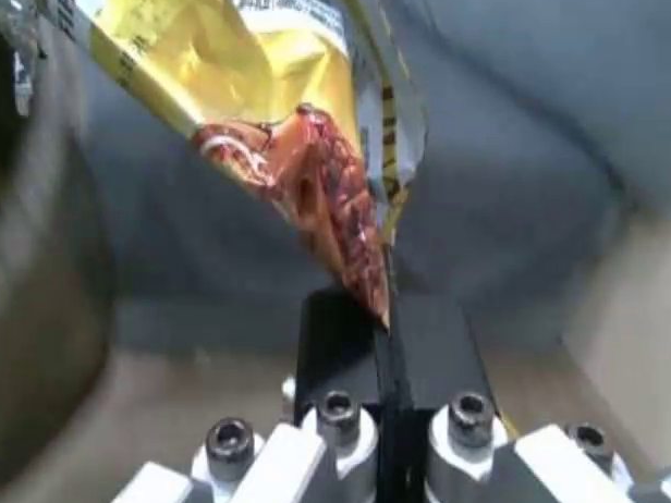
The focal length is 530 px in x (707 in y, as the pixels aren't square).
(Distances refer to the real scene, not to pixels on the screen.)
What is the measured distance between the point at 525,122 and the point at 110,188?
22.62 inches

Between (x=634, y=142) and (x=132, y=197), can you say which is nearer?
(x=132, y=197)

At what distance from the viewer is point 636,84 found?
72.0 centimetres

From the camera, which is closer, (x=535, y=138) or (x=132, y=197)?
(x=132, y=197)

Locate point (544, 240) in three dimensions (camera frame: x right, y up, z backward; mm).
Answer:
(295, 11, -758)

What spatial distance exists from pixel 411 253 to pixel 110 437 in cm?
40.2

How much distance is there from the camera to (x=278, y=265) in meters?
0.636

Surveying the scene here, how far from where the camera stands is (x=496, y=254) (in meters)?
0.738

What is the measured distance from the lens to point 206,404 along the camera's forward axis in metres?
0.652

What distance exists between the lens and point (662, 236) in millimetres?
798

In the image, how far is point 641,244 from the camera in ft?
2.737

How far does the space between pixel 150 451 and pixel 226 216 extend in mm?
222

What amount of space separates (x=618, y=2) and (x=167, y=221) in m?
0.612

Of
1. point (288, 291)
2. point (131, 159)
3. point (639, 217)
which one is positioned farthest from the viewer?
point (639, 217)

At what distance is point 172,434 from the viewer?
617 mm

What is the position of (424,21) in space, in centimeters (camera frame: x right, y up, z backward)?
(16.7, 32.6, -102.2)

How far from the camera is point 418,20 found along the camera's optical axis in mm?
1012

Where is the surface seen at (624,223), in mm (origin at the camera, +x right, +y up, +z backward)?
(438, 31, -812)

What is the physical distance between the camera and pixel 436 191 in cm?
66.2

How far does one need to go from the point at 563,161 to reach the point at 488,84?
18.0 centimetres

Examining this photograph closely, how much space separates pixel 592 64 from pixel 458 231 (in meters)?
0.272

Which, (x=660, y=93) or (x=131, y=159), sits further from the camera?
(x=660, y=93)

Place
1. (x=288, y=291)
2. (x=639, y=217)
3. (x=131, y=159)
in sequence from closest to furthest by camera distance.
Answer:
(x=131, y=159) < (x=288, y=291) < (x=639, y=217)
